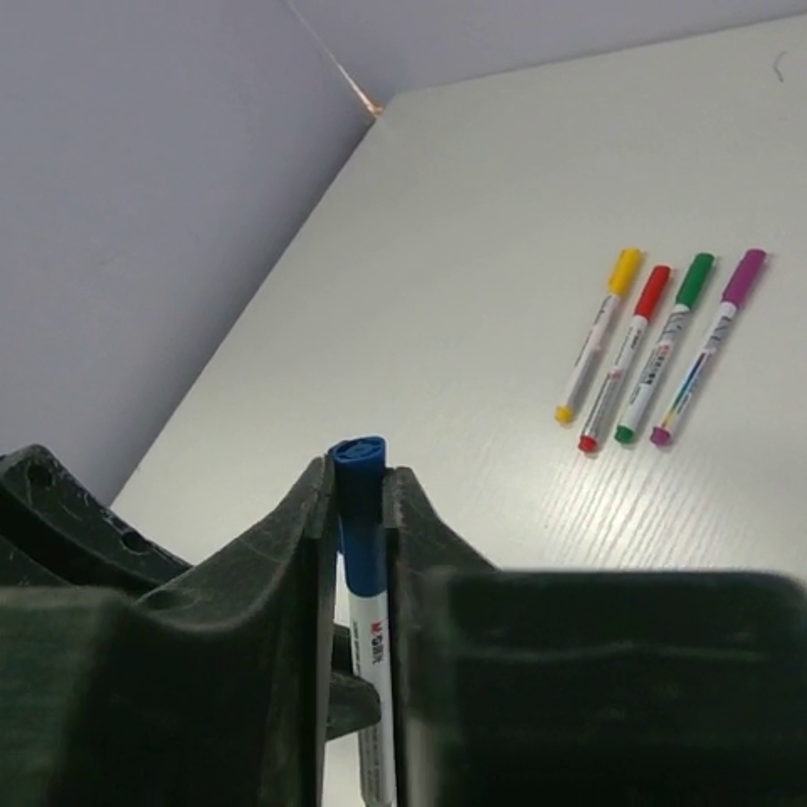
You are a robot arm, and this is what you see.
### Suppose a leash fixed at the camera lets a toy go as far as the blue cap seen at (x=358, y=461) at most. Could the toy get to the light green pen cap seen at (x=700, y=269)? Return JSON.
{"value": "no"}

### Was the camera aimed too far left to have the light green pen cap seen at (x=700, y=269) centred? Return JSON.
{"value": "yes"}

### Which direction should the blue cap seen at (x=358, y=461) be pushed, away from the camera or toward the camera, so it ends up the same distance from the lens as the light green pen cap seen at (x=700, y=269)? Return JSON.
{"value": "away from the camera"}

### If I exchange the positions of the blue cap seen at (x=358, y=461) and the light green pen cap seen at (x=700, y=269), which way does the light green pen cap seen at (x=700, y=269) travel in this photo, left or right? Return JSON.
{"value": "left"}

